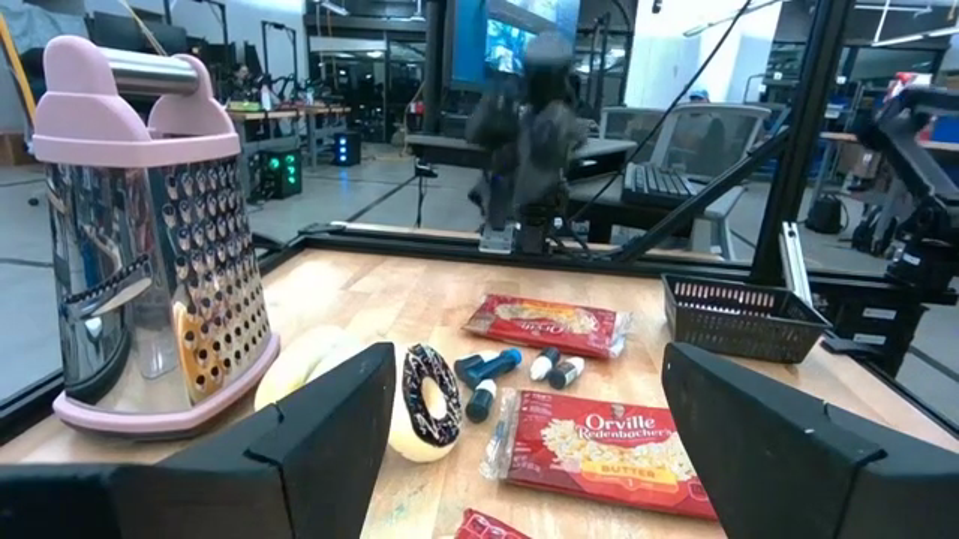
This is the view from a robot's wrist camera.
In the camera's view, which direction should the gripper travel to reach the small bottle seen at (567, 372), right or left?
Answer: right
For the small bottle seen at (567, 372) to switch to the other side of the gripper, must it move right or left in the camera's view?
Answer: left
